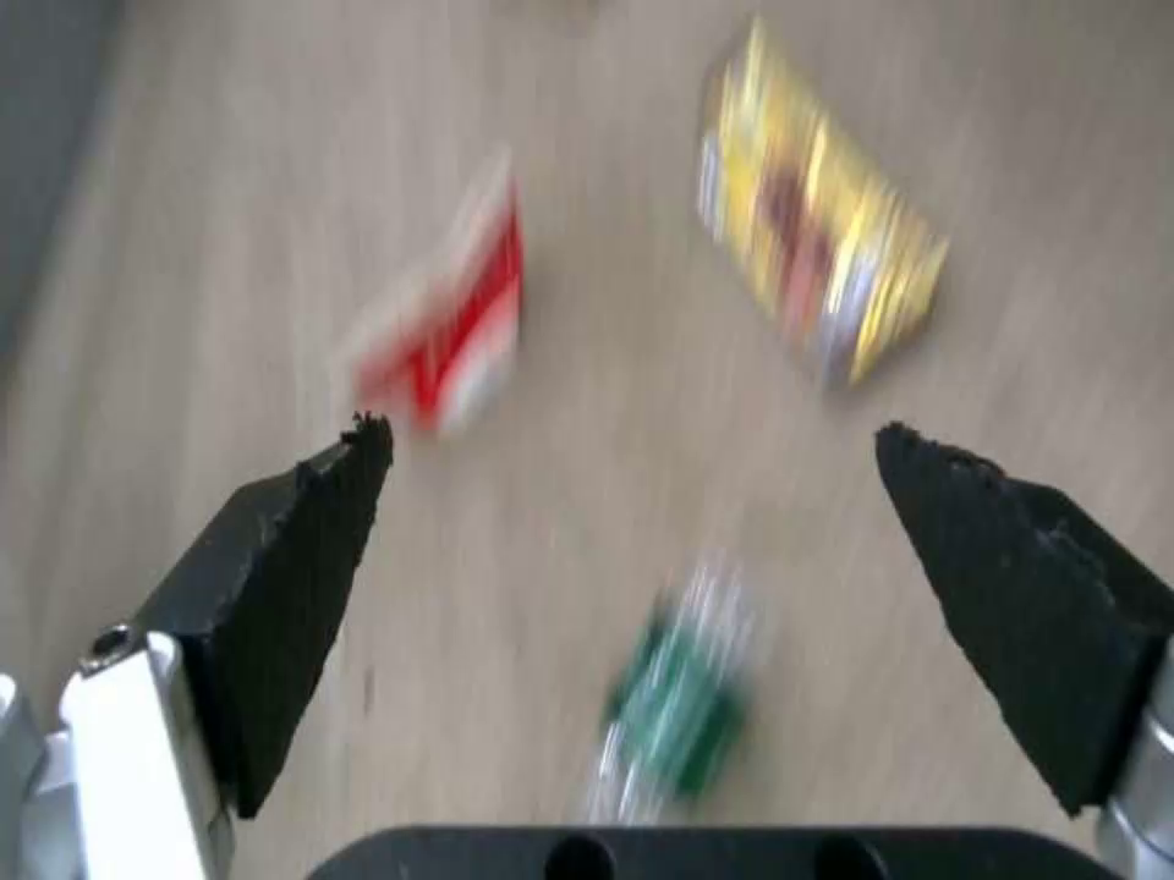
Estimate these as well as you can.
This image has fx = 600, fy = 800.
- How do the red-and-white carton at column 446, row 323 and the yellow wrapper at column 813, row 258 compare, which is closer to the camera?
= yellow wrapper
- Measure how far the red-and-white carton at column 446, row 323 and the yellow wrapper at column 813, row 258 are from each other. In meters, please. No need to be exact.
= 0.26
